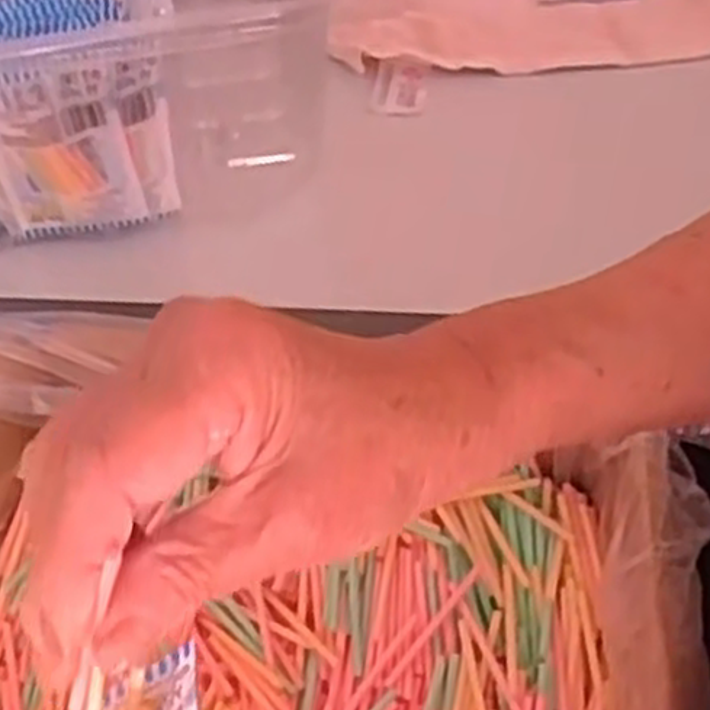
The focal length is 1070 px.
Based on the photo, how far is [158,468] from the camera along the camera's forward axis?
23.4 cm

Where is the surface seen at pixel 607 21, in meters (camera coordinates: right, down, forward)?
(0.145, -0.194, 0.640)

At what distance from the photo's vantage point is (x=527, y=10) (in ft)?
2.136

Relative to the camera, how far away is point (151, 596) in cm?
24.9

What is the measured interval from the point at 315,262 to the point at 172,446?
13.54 inches

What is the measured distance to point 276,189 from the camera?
1.860 ft

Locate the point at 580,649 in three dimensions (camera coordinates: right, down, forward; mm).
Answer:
(89, 119, 442)

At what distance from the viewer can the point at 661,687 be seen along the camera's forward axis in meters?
0.374

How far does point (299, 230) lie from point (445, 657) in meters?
0.238

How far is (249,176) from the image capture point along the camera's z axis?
1.839 feet

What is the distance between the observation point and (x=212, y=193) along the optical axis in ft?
1.801

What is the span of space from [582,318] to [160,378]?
12.4 cm

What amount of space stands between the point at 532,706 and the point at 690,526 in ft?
0.350

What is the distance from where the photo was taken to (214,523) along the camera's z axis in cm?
25.3

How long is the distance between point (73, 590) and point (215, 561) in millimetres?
35

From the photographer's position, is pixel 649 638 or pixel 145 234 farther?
pixel 145 234

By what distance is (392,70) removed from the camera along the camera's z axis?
60.8 centimetres

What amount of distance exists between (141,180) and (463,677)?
27.1 cm

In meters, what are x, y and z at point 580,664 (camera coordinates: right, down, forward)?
(0.089, 0.124, 0.439)
